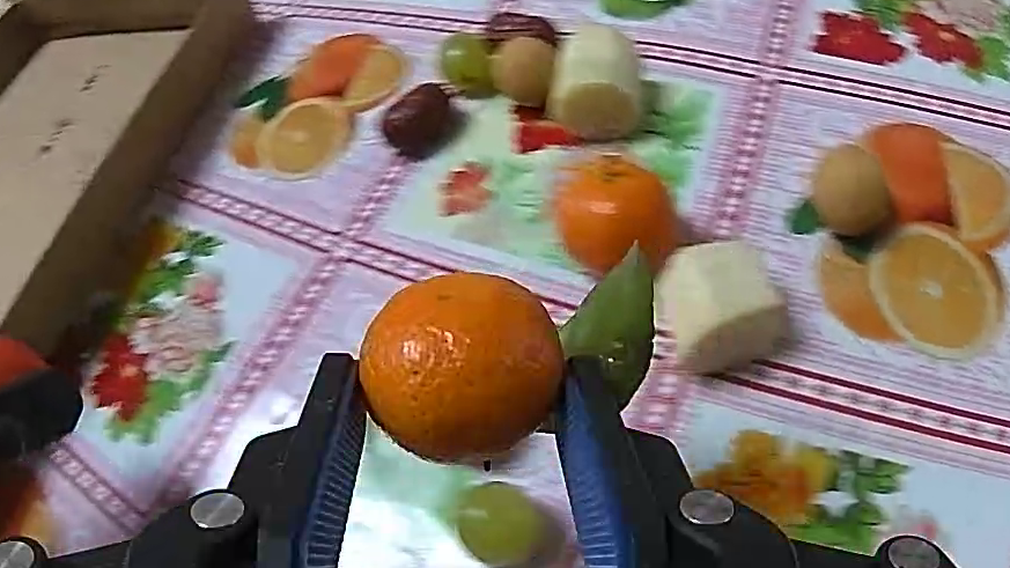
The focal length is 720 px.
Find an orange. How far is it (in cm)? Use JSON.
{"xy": [458, 358], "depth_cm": 11.0}
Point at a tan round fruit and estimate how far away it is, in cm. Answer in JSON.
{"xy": [850, 196], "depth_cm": 19.1}
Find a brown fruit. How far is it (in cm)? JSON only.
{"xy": [523, 60], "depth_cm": 26.3}
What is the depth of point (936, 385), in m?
0.161
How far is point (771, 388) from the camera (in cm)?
17.9
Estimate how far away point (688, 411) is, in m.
0.182
